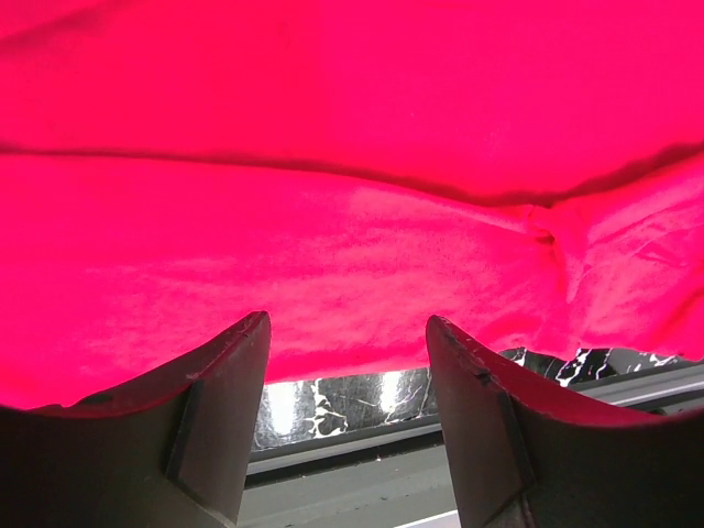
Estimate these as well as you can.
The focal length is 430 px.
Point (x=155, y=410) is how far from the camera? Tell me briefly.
The depth of point (x=155, y=410) is 6.5 cm.

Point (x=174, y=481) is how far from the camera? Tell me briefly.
The depth of point (x=174, y=481) is 7.2 cm.

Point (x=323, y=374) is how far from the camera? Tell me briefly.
The depth of point (x=323, y=374) is 26.3 cm.

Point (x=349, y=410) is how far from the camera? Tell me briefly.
The depth of point (x=349, y=410) is 30.2 cm.

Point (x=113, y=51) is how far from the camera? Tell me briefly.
The depth of point (x=113, y=51) is 14.6 cm.

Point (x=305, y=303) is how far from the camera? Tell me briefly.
The depth of point (x=305, y=303) is 23.2 cm.

